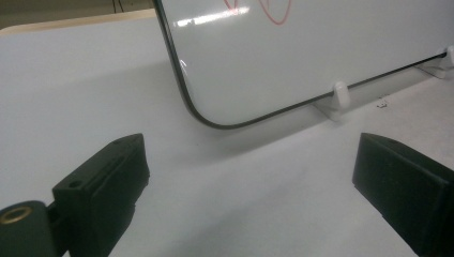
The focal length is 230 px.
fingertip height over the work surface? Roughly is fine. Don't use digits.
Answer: Six centimetres
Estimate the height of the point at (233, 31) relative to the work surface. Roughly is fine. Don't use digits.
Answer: Eight centimetres
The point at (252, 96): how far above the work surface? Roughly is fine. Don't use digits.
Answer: Four centimetres
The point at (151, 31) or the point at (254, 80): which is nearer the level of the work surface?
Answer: The point at (151, 31)
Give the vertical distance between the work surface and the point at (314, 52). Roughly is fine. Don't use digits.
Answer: Six centimetres
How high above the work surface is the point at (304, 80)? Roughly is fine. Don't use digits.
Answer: Four centimetres
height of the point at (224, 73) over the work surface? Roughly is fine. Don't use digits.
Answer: Six centimetres
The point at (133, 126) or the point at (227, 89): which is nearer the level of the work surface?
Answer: The point at (133, 126)
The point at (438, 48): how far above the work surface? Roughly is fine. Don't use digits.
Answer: Three centimetres
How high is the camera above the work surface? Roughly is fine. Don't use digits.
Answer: Fifteen centimetres
